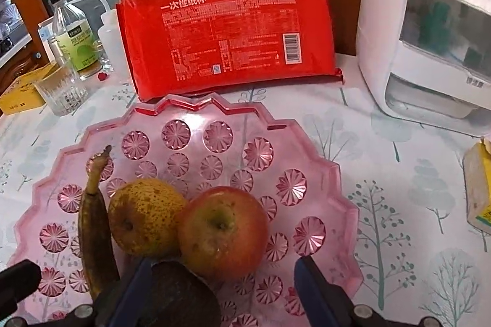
From the camera's view, is it untrue that the red apple is not to the left of the spotted banana?
no

To approach the red apple from the side away from the spotted banana, do I come in from the right or left, in the camera view?
right

Sorting by position in the frame with the lowest in the image listed first, which of the dark avocado or the brown-speckled pear comes first?
the dark avocado

In a top-to-bottom list of what's in the photo, would the red apple be placed after the dark avocado?
no

Is it false that the brown-speckled pear sits right of the photo's centre?
yes

